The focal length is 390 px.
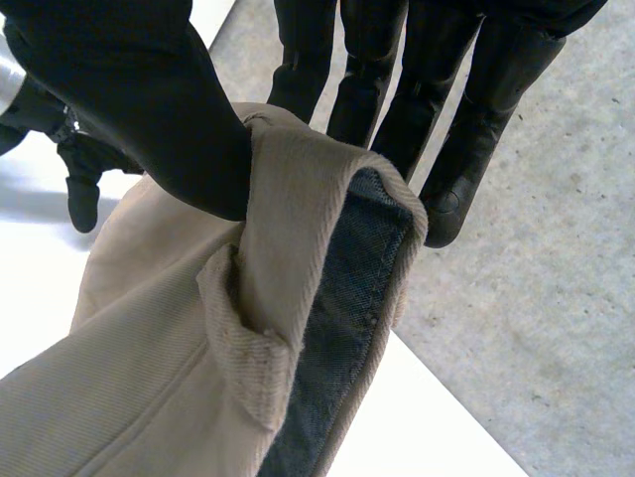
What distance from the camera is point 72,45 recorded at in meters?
0.06

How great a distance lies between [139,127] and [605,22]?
74.7cm

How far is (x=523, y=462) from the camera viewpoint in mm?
661

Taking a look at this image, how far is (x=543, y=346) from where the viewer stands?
638mm

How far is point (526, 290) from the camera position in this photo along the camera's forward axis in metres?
0.65

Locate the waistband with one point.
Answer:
[299, 229]

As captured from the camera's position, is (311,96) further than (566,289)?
No

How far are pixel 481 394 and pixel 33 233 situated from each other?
28.09 inches

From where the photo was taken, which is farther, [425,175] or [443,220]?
[425,175]

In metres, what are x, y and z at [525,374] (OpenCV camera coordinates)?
(0.356, 0.234, 0.653)

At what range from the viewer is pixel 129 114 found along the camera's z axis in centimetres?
6.6

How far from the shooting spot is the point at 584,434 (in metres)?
0.62

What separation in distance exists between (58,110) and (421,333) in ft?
2.13

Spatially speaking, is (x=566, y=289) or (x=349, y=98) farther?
(x=566, y=289)

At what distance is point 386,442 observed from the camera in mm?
491

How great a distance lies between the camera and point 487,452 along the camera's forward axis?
0.63 m

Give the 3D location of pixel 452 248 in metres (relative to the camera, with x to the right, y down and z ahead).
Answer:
(0.248, 0.024, 0.698)

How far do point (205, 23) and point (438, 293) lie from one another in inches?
29.95
